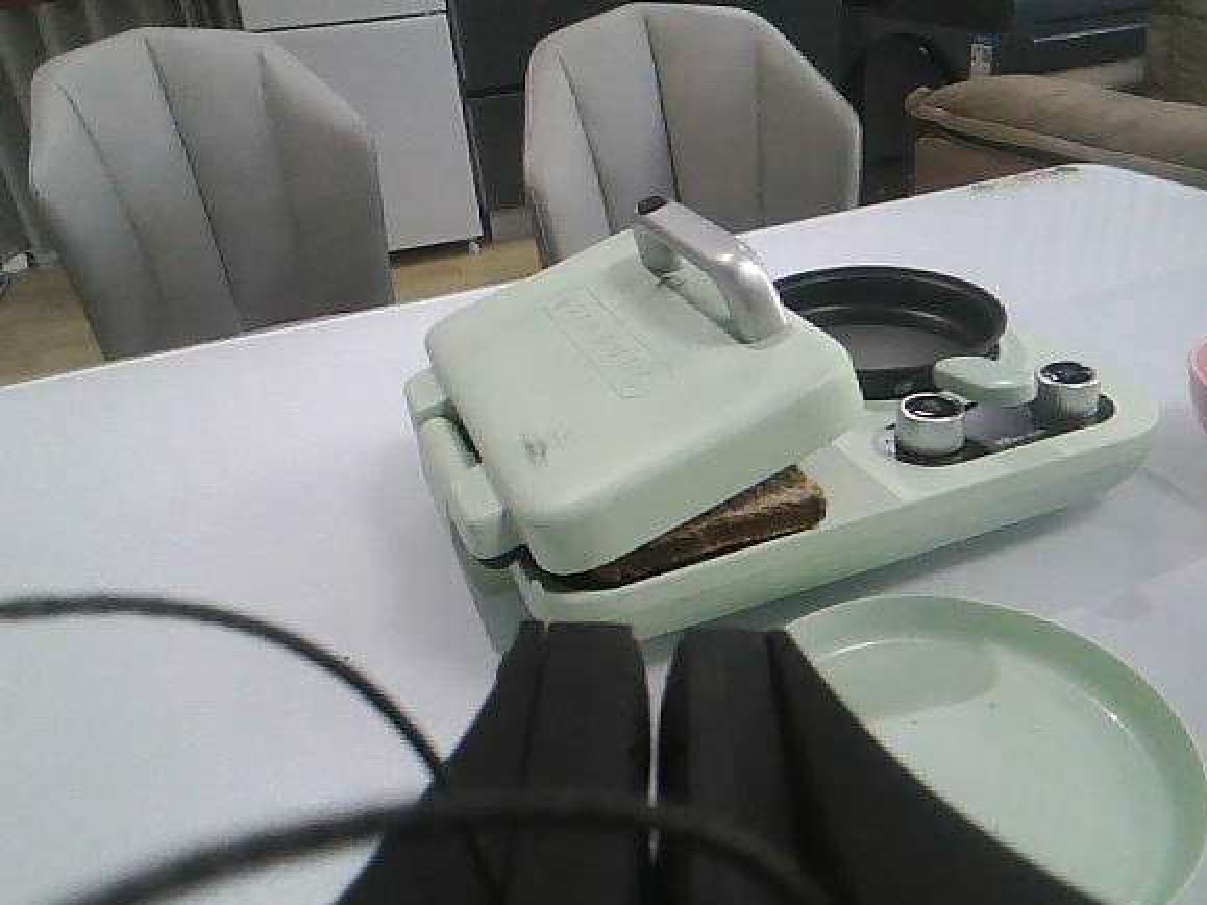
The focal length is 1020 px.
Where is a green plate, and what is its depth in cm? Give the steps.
Pixel: (1016, 718)
Opposite edges: (843, 605), (1204, 846)
Size in pixels = √((1204 - 843)² + (846 - 605)²) = 434 px
Real size ≈ 16.8 cm
Distance = focal length · real size / size in pixels = 1020 · 16.8 / 434 = 39.5 cm
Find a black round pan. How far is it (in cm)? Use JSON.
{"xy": [901, 318], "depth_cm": 67.5}
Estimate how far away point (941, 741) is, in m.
0.421
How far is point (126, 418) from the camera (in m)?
0.750
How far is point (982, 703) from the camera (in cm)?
43.6
